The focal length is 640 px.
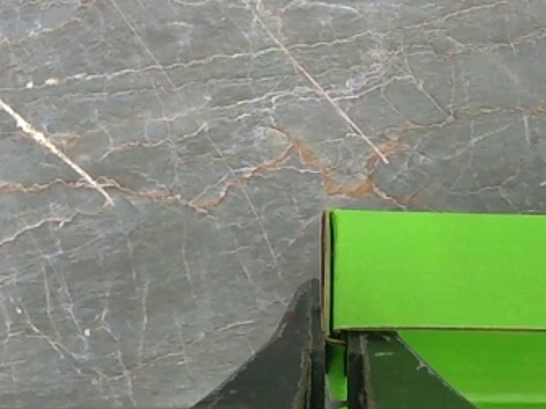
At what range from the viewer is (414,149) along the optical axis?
208mm

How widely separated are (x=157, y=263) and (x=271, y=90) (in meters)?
0.07

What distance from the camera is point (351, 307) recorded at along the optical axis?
10.8 centimetres

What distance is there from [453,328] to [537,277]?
1.7cm

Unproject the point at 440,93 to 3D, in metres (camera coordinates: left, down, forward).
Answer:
(-0.057, -0.038, 0.213)

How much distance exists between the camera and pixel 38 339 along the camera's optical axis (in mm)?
198

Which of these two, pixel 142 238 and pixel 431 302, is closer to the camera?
pixel 431 302

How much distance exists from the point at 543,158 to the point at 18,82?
0.584ft

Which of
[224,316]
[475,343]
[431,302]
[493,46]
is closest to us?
[431,302]

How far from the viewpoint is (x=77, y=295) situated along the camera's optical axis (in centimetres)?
20.1

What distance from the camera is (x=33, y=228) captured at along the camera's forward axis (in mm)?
209

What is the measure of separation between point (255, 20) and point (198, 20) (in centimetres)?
2.0

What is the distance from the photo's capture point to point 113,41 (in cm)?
23.0

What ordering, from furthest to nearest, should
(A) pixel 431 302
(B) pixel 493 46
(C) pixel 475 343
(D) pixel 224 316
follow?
1. (B) pixel 493 46
2. (D) pixel 224 316
3. (C) pixel 475 343
4. (A) pixel 431 302

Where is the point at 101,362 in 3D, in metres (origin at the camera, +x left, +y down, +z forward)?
(0.050, 0.047, 0.194)

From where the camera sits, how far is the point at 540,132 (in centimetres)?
20.6

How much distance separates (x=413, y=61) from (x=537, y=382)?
0.372ft

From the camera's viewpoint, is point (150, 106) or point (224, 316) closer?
point (224, 316)

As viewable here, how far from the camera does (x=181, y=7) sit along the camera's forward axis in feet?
0.76

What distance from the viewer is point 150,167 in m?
0.21

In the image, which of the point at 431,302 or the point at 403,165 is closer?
the point at 431,302

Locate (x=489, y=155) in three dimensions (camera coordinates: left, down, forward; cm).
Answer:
(-7.2, -1.6, 20.5)

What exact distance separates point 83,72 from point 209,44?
1.71 inches
